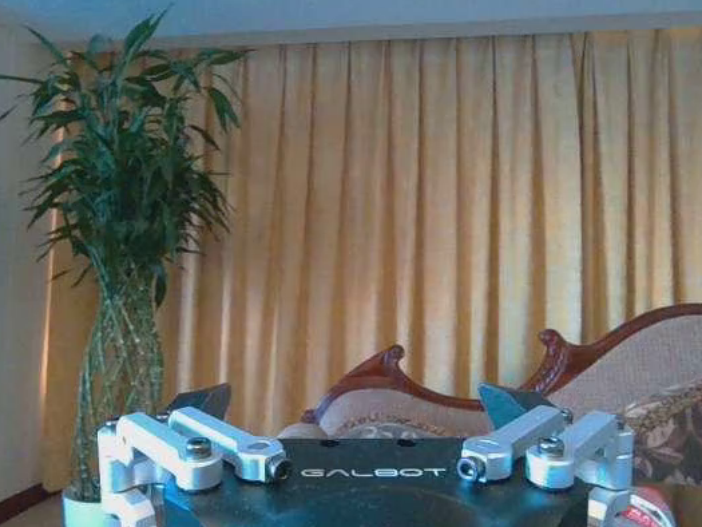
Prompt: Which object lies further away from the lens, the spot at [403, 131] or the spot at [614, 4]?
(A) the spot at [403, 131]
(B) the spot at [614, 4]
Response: (A) the spot at [403, 131]

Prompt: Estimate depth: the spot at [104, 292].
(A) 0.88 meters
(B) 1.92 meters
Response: (B) 1.92 meters

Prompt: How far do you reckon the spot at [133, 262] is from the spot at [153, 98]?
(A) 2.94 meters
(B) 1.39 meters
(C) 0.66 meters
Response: (C) 0.66 meters

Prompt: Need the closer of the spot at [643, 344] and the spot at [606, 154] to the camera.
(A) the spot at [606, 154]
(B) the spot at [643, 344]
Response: (B) the spot at [643, 344]

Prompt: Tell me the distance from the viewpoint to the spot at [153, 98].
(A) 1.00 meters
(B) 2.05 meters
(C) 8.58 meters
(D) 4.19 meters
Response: (B) 2.05 meters

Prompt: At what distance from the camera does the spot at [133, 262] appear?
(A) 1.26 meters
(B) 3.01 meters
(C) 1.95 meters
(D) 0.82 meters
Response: (C) 1.95 meters

